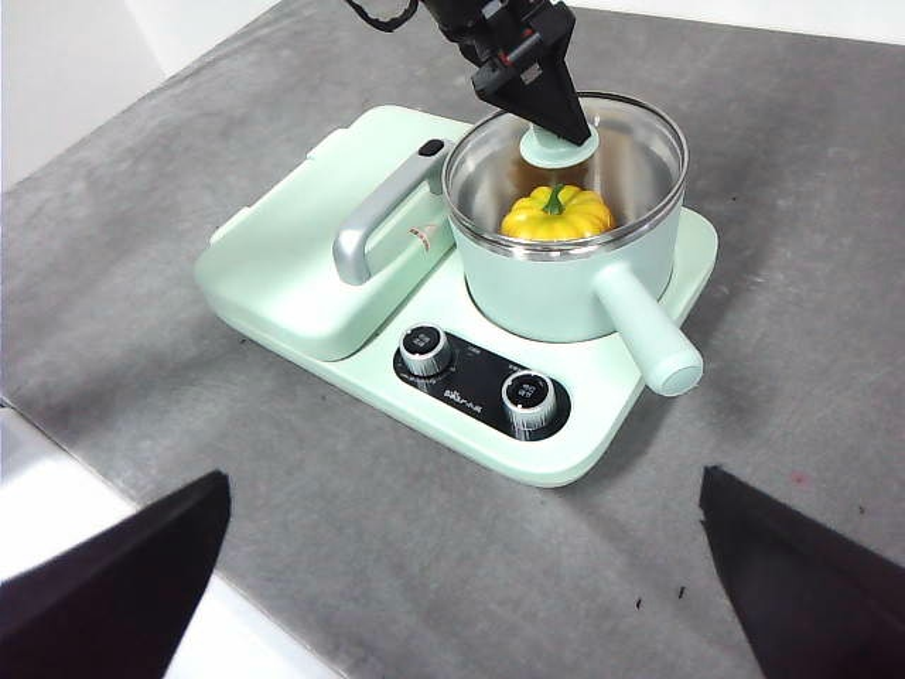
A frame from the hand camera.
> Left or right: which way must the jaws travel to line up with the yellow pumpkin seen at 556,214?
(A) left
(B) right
(B)
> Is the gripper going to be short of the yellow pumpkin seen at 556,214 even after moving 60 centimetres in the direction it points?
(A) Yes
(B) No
(B)
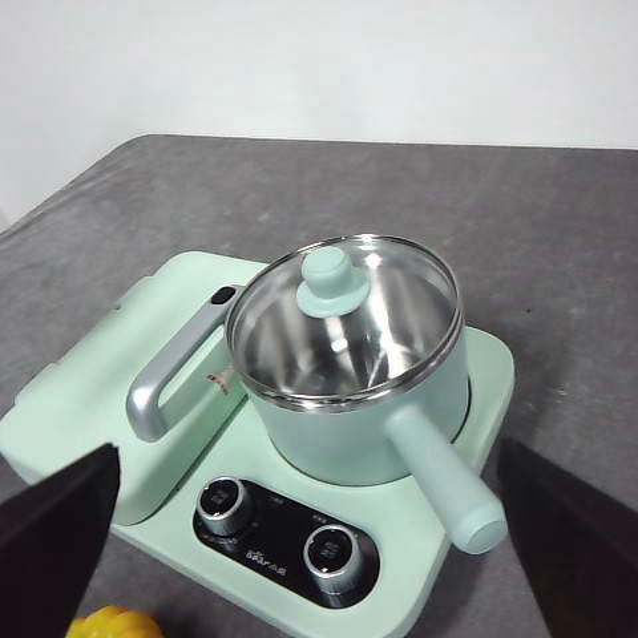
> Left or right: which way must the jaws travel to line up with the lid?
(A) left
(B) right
(B)
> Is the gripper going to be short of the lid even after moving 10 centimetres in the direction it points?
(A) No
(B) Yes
(B)
